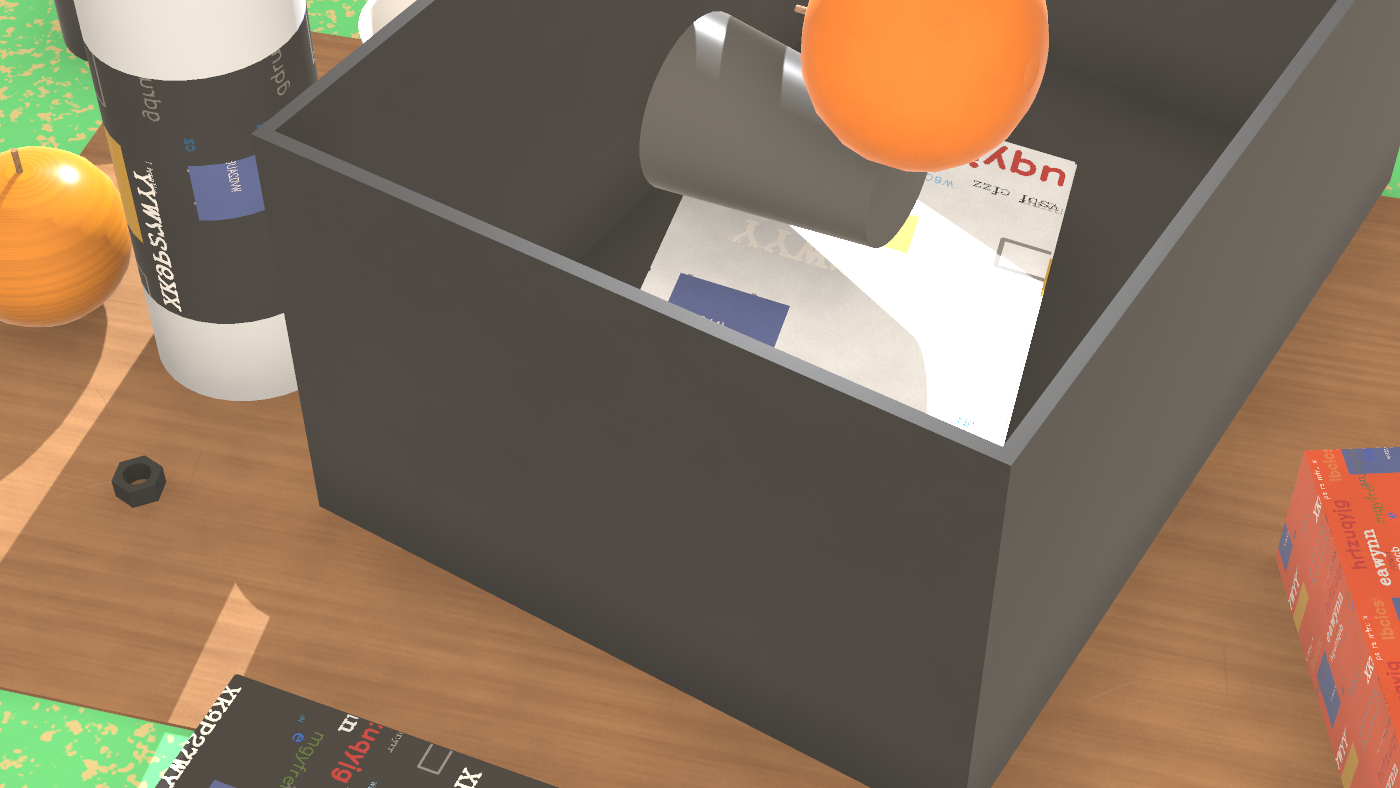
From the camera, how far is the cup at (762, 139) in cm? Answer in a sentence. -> The cup at (762, 139) is at a depth of 78.6 centimeters.
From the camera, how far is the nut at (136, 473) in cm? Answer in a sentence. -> The nut at (136, 473) is at a depth of 82.1 centimeters.
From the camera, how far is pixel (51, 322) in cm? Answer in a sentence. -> Pixel (51, 322) is at a depth of 86.0 centimeters.
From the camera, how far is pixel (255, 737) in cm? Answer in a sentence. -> Pixel (255, 737) is at a depth of 72.0 centimeters.
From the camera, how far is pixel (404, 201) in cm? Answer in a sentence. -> Pixel (404, 201) is at a depth of 67.1 centimeters.
